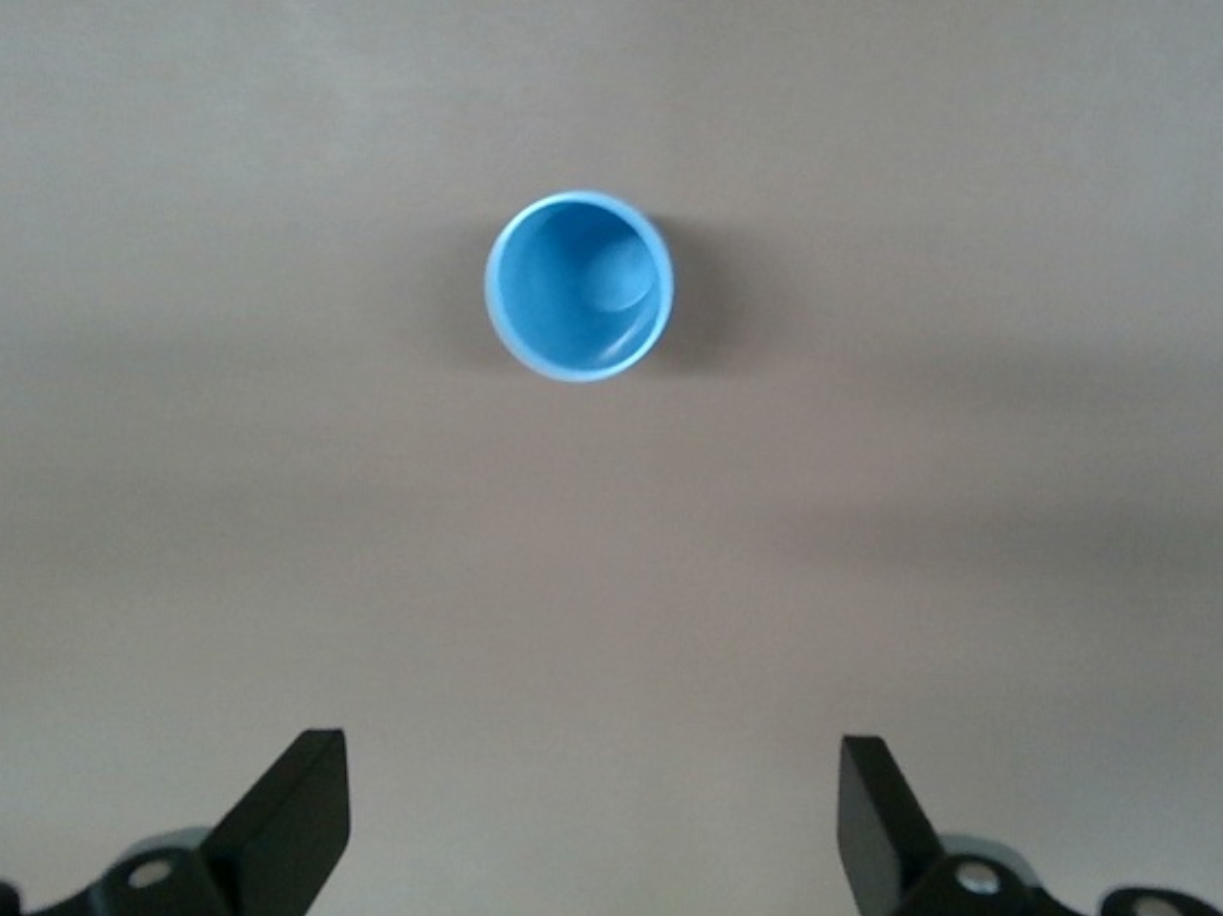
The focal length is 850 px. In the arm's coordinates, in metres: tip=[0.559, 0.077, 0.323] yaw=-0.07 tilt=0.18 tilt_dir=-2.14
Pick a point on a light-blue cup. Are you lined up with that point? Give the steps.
Light-blue cup: pixel (580, 262)
Going straight down, the gripper lands at: (683, 394)
Offset right in the picture: about -0.055 m
Offset up in the picture: about 0.073 m
Picture right, in the arm's axes = (cos(yaw), sin(yaw)) = (cos(-0.07), sin(-0.07)) = (0.998, -0.070)
Picture up, in the arm's axes = (-sin(yaw), cos(yaw)) = (0.070, 0.998)
Move = offset right * picture right + offset up * picture up = -0.055 * (0.998, -0.070) + 0.073 * (0.070, 0.998) = (-0.050, 0.077) m
Goal = tip + move = (0.559, 0.077) + (-0.050, 0.077) = (0.509, 0.154) m
Length of the move = sqrt((-0.050)^2 + 0.077^2) = 0.092 m
Lined up (within 0.02 m)? 0.092 >= 0.02, so no
